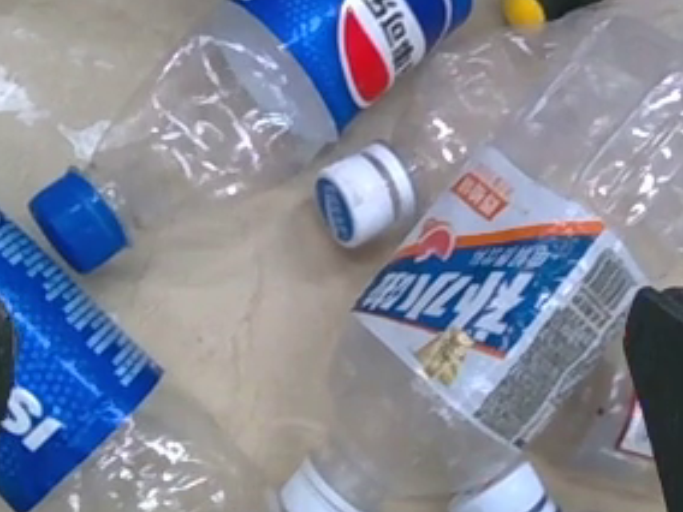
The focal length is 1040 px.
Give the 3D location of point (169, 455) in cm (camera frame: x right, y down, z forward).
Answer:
(-4.9, 5.6, 30.6)

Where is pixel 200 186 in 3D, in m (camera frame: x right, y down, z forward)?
(-0.044, -0.023, 0.330)

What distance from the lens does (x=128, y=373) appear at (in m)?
0.307

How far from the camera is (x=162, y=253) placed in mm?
367

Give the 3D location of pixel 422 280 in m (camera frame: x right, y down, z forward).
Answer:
(0.025, 0.007, 0.325)

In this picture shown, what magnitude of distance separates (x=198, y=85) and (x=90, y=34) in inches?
2.94

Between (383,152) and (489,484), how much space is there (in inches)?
4.54

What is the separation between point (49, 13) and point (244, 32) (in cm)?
8.7

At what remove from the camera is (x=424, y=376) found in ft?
1.027

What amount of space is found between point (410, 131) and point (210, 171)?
0.255 ft

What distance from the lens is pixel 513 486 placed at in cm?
34.1

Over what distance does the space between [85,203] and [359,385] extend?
0.331ft

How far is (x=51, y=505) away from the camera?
0.984ft

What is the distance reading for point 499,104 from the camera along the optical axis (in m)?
0.372

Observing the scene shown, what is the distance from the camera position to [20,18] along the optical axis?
1.214 feet

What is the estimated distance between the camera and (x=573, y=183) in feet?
1.027

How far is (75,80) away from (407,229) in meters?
0.130

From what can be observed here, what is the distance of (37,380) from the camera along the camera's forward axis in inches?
11.53
